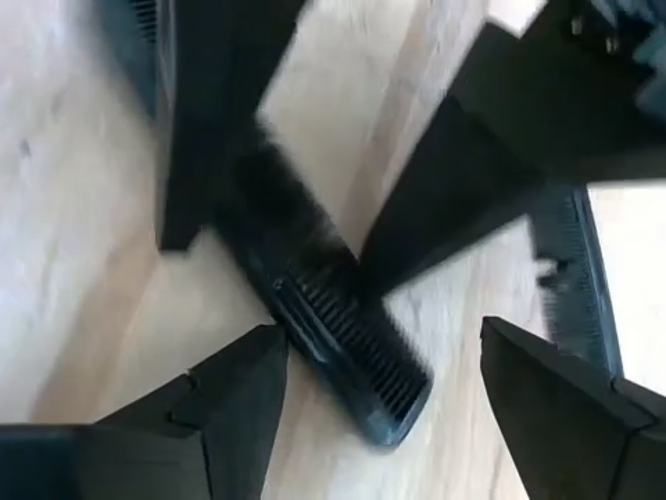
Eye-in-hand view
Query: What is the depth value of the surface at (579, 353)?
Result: Roughly 14.7 cm.
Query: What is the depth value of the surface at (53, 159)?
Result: Roughly 9.3 cm.
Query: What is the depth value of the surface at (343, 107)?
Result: Roughly 12.4 cm.
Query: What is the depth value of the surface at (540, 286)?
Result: Roughly 14.5 cm.
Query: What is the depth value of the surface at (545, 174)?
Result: Roughly 8.1 cm.
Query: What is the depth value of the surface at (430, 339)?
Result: Roughly 12.5 cm.
